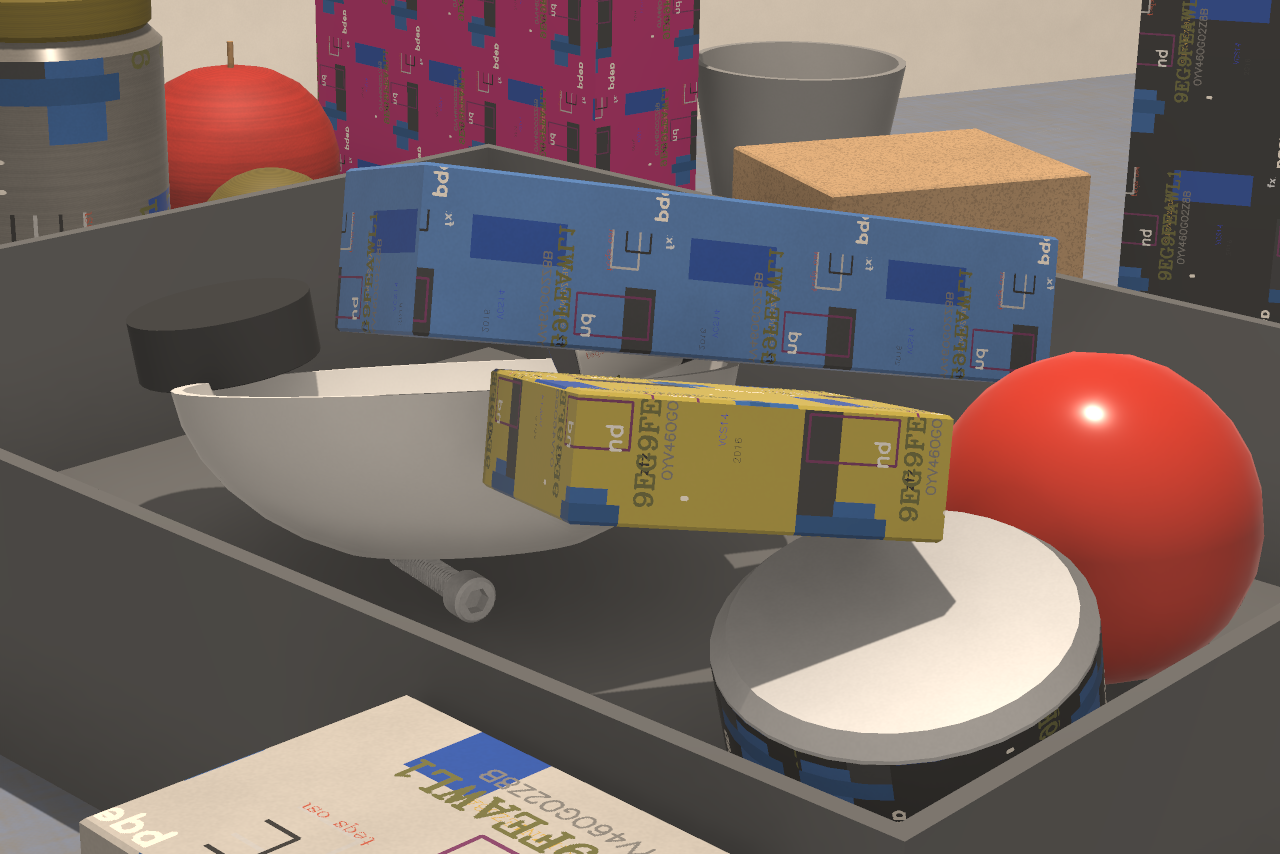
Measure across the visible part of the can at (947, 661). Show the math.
Physical size ≈ 8.3 cm
Edge pixels: (717, 702), (1101, 635)
Size in the image = sqrt((1101 - 717)^2 + (702 - 635)^2) = 390 px
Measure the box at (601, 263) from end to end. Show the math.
Physical size ≈ 18.9 cm
Edge pixels: (341, 243), (1053, 299)
Size in the image = sqrt((1053 - 341)^2 + (299 - 243)^2) = 714 px
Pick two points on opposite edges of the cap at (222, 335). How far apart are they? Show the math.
Physical size ≈ 5.0 cm
Edge pixels: (133, 353), (314, 317)
Size in the image = sqrt((314 - 133)^2 + (353 - 317)^2) = 185 px
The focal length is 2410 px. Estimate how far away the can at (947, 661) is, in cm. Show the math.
Depth = focal length * physical size / size in the image = 2410 * 8.3 / 390 = 51.3 cm
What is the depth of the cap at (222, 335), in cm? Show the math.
Depth = focal length * physical size / size in the image = 2410 * 5.0 / 185 = 65.1 cm
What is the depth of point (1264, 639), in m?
0.454
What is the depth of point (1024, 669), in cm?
50.3
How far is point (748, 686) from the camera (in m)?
0.512
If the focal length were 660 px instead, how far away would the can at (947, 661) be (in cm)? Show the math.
Depth = focal length * physical size / size in the image = 660 * 8.3 / 390 = 14.0 cm
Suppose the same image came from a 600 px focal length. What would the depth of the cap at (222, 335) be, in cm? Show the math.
Depth = focal length * physical size / size in the image = 600 * 5.0 / 185 = 16.2 cm
